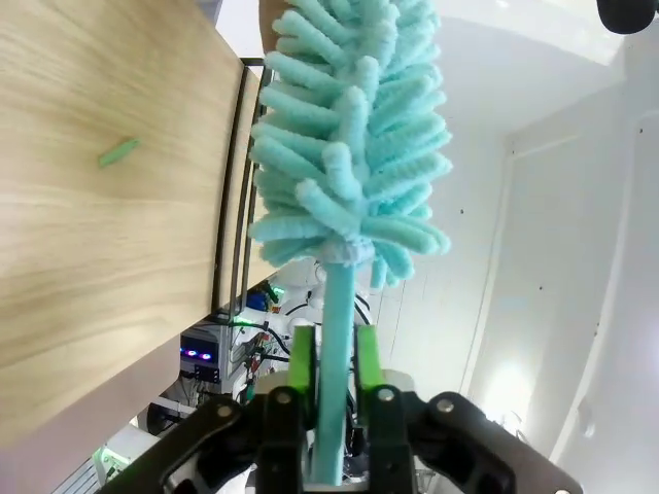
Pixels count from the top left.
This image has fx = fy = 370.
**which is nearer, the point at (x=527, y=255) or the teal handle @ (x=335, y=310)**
the teal handle @ (x=335, y=310)

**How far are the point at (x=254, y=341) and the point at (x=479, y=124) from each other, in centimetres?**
235.3 cm

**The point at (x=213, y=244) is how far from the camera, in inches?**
10.5 in

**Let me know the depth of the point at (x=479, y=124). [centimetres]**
273.2 cm

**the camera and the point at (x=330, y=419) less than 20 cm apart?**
yep

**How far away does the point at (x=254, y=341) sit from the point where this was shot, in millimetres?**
2211 mm

